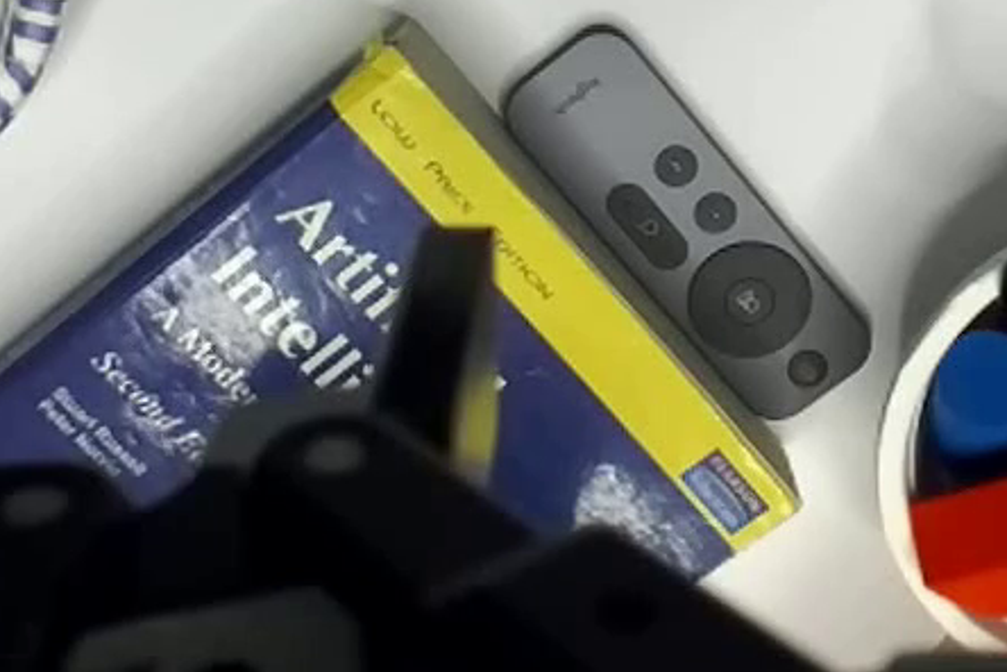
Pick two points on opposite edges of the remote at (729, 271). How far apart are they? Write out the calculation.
Real size ≈ 13.9 cm
Edge pixels: (548, 60), (828, 387)
Size in pixels = sqrt((828 - 548)^2 + (387 - 60)^2) = 430 px
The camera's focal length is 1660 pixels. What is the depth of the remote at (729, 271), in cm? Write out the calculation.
Depth = focal length * real size / size in pixels = 1660 * 13.9 / 430 = 53.7 cm
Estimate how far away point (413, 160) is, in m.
0.465
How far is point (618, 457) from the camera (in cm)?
49.6
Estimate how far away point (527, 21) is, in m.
0.498
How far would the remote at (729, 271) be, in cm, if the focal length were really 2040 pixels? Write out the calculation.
Depth = focal length * real size / size in pixels = 2040 * 13.9 / 430 = 65.9 cm
